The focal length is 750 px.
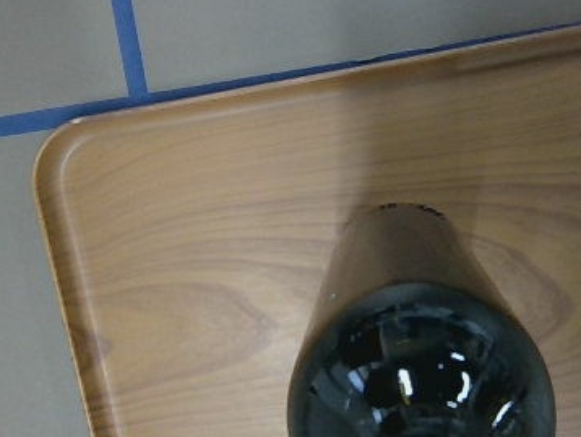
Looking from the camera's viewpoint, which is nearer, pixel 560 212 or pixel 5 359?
pixel 560 212

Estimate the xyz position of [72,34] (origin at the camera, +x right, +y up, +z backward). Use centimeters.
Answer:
(-10.7, 9.1, -39.0)

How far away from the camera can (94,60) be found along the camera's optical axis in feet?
1.278

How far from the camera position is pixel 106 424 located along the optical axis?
0.407 meters

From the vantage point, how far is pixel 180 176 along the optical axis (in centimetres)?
38.5

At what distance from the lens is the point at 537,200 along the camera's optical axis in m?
0.353

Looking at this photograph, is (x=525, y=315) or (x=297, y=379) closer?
(x=297, y=379)

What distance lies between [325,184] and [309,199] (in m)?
0.011

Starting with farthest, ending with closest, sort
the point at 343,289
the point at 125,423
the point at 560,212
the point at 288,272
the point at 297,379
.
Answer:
1. the point at 125,423
2. the point at 288,272
3. the point at 560,212
4. the point at 343,289
5. the point at 297,379

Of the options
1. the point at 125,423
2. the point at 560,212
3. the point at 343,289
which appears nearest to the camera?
the point at 343,289

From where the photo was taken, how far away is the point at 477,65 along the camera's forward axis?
35.0cm

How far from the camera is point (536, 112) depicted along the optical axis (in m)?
0.348

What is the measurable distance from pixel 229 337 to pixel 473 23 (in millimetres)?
197

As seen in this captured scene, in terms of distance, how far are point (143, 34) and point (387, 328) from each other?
0.250 m

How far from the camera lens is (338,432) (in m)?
0.183

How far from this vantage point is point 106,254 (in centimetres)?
39.8

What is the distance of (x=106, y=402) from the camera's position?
0.407 meters

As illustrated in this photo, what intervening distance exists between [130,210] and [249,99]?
8.3 cm

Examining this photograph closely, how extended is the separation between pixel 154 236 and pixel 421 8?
0.569ft

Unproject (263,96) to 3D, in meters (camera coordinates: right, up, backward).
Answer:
(-0.013, 0.059, -0.372)

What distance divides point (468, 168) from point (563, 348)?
102mm

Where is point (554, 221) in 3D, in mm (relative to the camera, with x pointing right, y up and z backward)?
(127, -1, -352)

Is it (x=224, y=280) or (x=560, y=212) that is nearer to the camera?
(x=560, y=212)
